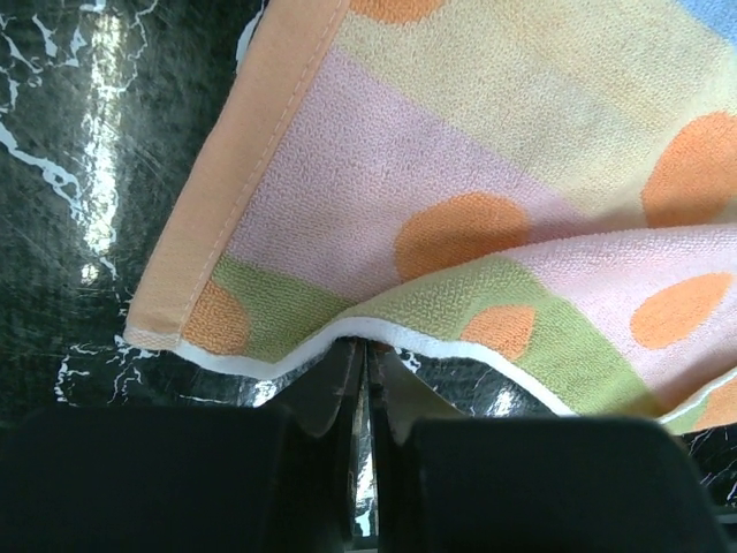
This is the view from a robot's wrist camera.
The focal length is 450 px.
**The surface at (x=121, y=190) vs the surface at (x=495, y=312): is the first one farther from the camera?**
No.

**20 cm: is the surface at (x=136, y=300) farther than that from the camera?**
No.

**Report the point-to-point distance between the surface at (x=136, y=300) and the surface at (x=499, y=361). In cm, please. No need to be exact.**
Approximately 12 cm.

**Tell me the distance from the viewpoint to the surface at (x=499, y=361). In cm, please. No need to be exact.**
Approximately 16 cm.

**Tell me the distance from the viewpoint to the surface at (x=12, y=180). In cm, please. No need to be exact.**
Approximately 10 cm.

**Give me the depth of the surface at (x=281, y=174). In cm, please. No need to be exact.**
Approximately 12 cm.

